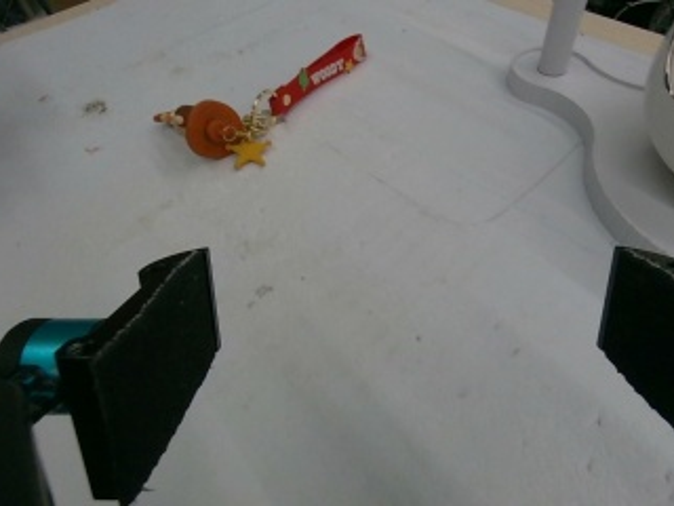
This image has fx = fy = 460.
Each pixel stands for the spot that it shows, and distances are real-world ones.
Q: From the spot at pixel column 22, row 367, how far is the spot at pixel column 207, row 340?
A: Straight line: 3.2 cm.
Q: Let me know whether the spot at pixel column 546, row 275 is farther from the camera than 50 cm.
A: no
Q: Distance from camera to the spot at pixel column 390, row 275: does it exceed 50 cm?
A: no
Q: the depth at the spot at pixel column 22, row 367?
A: Depth: 7.1 cm.
